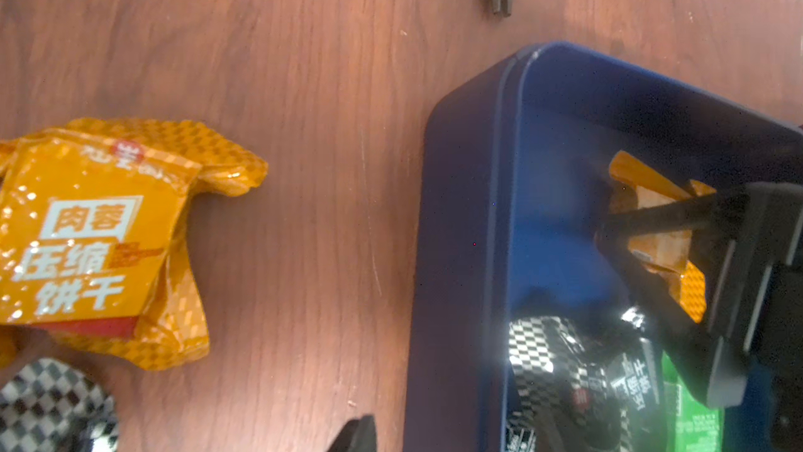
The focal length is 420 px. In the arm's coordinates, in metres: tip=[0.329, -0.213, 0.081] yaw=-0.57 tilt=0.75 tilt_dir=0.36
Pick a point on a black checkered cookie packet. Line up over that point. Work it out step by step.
Black checkered cookie packet: at (47, 422)
Where the gripper would land: (370, 354)
Gap right in the picture: about -0.086 m
Gap up in the picture: about -0.002 m
Picture right, in the arm's axes = (cos(yaw), sin(yaw)) = (cos(-0.57), sin(-0.57)) = (0.842, -0.540)
Picture up, in the arm's axes = (-sin(yaw), cos(yaw)) = (0.540, 0.842)
Move = gap right * picture right + gap up * picture up = -0.086 * (0.842, -0.540) + (-0.002) * (0.540, 0.842) = (-0.073, 0.045) m
Target = tip + move = (0.329, -0.213) + (-0.073, 0.045) = (0.256, -0.168) m
Length of the move = sqrt((-0.073)^2 + 0.045^2) = 0.086 m
Lined up before the move (within 0.02 m)? 0.086 >= 0.02, so no
